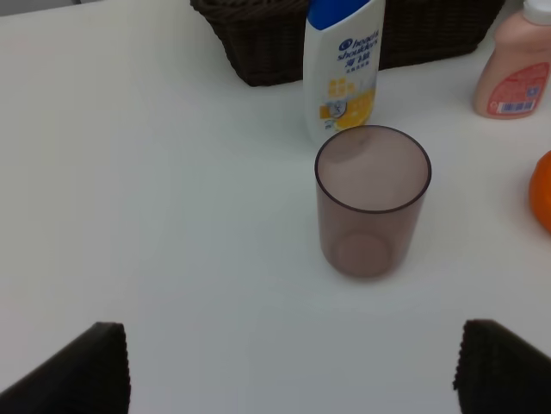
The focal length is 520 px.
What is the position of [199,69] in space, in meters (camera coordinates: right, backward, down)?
(-0.077, -0.536, -0.137)

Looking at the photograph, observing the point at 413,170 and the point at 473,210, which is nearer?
the point at 413,170

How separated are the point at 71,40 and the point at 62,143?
15.4cm

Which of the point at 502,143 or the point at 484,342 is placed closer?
the point at 484,342

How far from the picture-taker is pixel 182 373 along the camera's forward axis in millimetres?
355

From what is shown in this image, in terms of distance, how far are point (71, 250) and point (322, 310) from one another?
0.203 metres

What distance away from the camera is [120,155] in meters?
0.473

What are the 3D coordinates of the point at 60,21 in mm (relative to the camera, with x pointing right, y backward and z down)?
(-241, -596, -206)

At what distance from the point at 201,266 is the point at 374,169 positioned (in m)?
0.149

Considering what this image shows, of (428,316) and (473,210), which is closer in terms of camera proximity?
(428,316)

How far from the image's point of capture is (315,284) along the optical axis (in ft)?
1.276

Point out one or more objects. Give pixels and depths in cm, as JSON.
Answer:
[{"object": "mauve cup", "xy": [373, 203], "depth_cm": 36.8}, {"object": "shampoo bottle", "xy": [344, 65], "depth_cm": 36.7}, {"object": "pink bottle", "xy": [514, 70], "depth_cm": 43.3}, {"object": "orange", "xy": [542, 191], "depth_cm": 38.7}]

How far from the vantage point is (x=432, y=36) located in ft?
1.616

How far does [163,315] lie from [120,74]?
10.79 inches

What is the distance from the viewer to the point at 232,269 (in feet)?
1.311

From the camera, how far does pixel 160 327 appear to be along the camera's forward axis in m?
0.375

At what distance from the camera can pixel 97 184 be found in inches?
17.90

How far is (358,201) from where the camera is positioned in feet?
1.211
